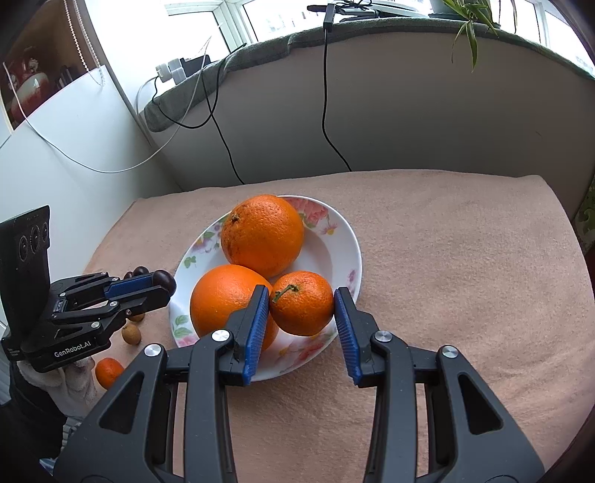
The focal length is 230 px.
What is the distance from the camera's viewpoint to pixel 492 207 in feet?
0.577

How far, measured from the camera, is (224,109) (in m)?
0.384

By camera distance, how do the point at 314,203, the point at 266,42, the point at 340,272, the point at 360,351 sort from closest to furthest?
the point at 360,351 → the point at 340,272 → the point at 314,203 → the point at 266,42

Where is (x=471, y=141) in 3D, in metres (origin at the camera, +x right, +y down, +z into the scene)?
(0.309, -0.166, 0.296)

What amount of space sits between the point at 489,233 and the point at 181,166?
0.663m

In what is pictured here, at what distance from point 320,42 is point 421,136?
229 millimetres

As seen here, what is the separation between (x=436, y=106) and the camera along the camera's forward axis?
0.279 meters

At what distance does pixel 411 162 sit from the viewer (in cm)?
37.2

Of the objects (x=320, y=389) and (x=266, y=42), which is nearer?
(x=320, y=389)

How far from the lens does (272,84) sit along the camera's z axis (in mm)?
329

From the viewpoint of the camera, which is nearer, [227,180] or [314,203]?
[314,203]

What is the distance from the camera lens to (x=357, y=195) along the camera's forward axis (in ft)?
0.811

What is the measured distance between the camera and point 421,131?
32.2cm

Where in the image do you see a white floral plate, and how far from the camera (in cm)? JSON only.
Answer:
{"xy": [346, 245], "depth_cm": 17.4}

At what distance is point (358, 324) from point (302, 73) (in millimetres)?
369

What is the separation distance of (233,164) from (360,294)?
0.425 meters

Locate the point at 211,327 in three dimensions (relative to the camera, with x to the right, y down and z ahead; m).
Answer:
(-0.051, 0.055, 0.121)

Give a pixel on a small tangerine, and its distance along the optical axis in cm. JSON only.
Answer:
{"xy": [302, 303], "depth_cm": 11.3}

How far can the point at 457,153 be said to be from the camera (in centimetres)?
32.5
